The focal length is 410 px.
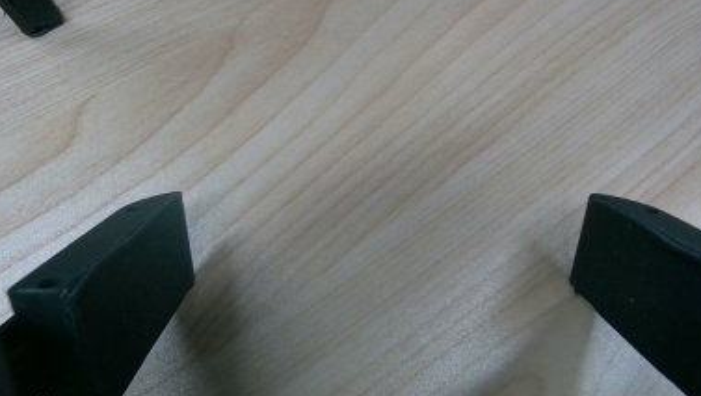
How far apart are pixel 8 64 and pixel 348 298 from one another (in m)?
0.162

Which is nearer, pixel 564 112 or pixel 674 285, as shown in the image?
pixel 674 285

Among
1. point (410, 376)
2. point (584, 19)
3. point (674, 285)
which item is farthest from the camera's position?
point (584, 19)

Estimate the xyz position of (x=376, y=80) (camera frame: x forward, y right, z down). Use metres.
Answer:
(0.163, 0.010, -0.047)

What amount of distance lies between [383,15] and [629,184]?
119 millimetres

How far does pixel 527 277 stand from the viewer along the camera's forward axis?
0.140 meters

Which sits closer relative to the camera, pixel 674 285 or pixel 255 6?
pixel 674 285

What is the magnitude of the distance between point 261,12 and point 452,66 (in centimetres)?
8.3

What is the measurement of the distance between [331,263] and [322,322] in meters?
0.020

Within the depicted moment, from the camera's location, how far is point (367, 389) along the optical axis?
0.420 ft

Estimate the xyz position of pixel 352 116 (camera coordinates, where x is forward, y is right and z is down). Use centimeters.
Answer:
(15.6, 0.1, -3.1)

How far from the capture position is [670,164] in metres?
0.155

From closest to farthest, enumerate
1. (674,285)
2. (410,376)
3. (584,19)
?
(674,285) → (410,376) → (584,19)

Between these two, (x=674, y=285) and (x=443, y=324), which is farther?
(x=443, y=324)

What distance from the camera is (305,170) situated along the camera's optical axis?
14.7 cm

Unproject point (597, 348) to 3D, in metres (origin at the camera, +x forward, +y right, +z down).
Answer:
(0.135, 0.084, 0.051)

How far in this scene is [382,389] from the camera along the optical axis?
5.05 inches

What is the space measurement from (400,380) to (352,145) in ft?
0.272

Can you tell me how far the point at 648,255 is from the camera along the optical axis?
77mm

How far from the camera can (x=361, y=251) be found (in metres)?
0.138

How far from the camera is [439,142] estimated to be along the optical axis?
15.4 centimetres

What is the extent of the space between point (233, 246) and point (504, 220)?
0.316 ft

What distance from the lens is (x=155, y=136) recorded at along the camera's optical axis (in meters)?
0.150
